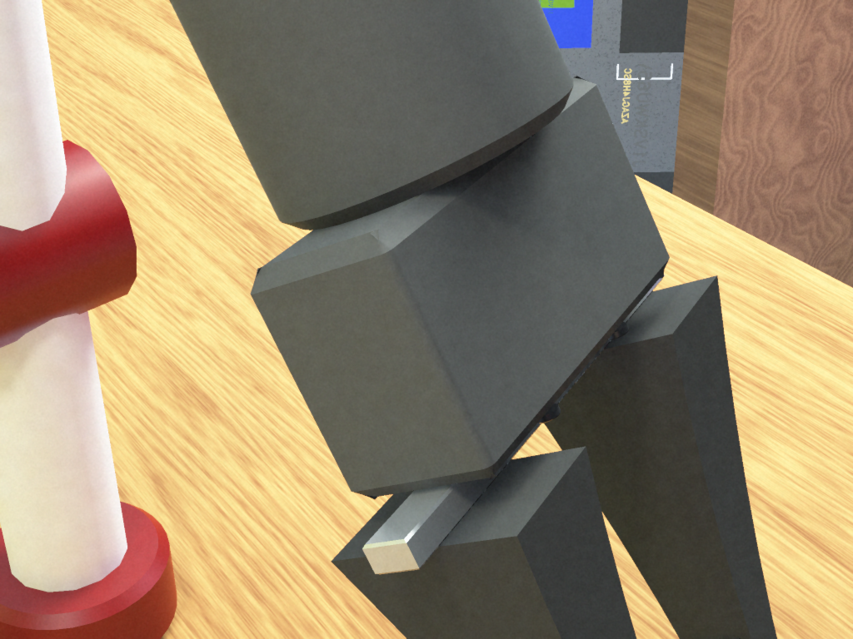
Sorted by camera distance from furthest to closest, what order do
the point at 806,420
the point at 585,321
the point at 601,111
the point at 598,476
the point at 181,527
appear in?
the point at 806,420 → the point at 181,527 → the point at 598,476 → the point at 601,111 → the point at 585,321

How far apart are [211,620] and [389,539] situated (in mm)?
356

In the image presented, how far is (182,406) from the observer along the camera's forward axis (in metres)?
0.697

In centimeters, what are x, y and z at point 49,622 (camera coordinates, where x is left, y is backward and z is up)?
(14.0, -52.0, -11.3)

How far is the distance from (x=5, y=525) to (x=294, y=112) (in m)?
0.338

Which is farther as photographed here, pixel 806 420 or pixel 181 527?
pixel 806 420

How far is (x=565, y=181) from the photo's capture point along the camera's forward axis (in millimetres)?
269

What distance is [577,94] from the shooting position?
0.923 ft

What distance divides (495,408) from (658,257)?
0.074 meters

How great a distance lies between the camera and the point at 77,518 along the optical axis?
0.517 metres

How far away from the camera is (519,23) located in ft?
0.787

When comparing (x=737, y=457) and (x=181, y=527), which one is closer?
(x=737, y=457)

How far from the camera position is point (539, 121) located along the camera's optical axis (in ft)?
0.793

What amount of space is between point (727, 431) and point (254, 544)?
13.39 inches

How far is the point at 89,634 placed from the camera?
0.524 metres

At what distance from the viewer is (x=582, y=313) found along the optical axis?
26.4cm

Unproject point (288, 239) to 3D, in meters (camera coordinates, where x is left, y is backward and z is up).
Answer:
(0.084, -0.848, 0.049)

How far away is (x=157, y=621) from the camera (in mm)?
547

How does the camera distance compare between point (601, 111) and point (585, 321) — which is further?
point (601, 111)

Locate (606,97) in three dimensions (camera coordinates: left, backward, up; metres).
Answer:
(-0.323, -2.499, 0.397)

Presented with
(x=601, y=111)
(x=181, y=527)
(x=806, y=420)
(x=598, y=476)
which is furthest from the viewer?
(x=806, y=420)

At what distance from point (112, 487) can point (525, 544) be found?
0.334 m

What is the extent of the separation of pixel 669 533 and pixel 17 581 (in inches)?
12.52
